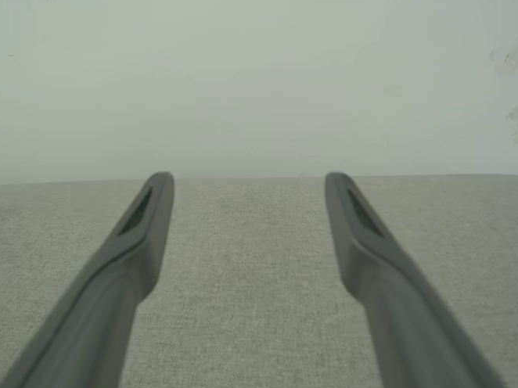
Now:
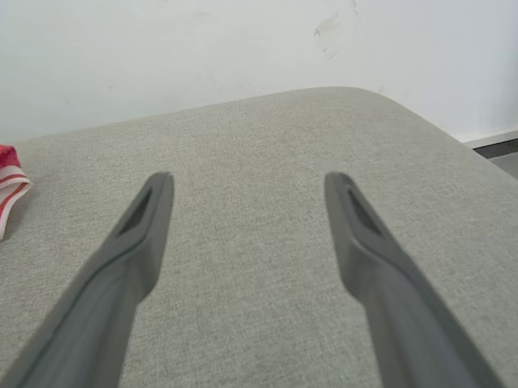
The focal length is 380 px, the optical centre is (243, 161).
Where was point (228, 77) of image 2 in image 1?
[408, 148]
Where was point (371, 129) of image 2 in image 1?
out of view
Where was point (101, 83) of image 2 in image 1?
[288, 139]
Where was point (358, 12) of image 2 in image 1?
out of view
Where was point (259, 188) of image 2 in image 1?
[479, 275]
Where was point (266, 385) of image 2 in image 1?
out of view
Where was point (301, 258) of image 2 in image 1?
out of view
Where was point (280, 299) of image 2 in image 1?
out of view
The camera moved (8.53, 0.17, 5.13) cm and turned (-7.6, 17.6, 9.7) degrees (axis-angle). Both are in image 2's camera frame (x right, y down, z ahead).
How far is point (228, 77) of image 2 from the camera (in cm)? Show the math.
Match in image 1: (408, 148)
Lens distortion: small
Corrected for the turn = (408, 148) rotated by (7.6, -17.6, -9.7) degrees = (276, 83)
Disparity in x = 276 - 228 = 48 px
Pixels from centre = 276 - 243 = 33 px
Depth = (focal length * move right - pixels from centre * move ahead) / disparity = (380 * 8.53 - 33 * 5.13) / 48 = (3241.4 - 169.29) / 48 = 3072.11 / 48 = 64.0 cm
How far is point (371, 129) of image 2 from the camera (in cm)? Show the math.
Match in image 1: out of view, so can't triangulate
Depth by eye ≈ 37.9 cm
